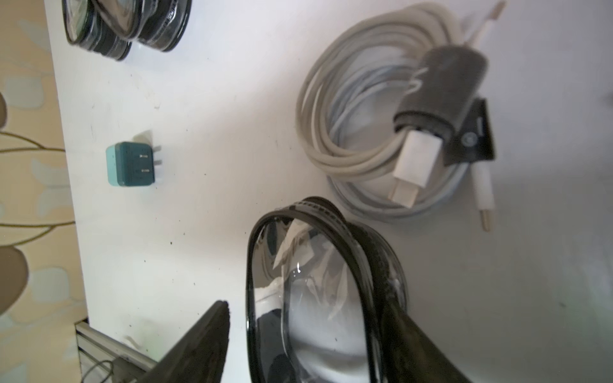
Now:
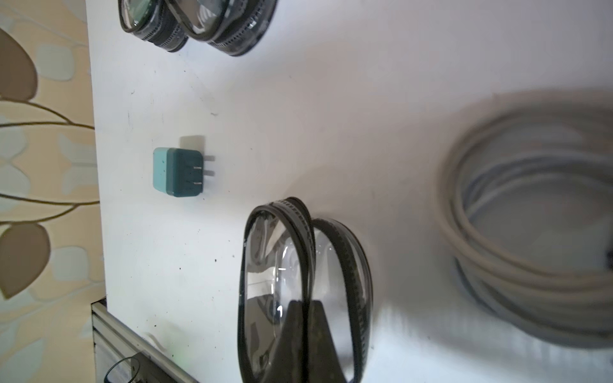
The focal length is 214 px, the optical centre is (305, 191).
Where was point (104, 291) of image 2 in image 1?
[86, 307]
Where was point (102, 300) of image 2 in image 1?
[86, 318]
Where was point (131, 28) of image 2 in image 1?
[75, 40]
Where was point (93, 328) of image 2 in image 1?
[78, 348]
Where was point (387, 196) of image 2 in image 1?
[285, 140]
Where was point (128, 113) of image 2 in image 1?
[91, 126]
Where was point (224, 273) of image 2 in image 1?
[179, 252]
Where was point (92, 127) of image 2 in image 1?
[63, 150]
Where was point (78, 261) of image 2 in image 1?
[58, 281]
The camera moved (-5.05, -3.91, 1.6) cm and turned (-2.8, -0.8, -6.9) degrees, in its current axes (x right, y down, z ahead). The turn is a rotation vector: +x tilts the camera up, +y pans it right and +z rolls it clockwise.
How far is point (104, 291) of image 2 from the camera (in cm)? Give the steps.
In image 1: (86, 307)
Lens distortion: small, but non-square pixels can throw off triangulation
Estimated depth ≈ 42.8 cm
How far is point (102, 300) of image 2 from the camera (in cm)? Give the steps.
In image 1: (86, 318)
Lens distortion: small, but non-square pixels can throw off triangulation
Estimated depth ≈ 42.4 cm
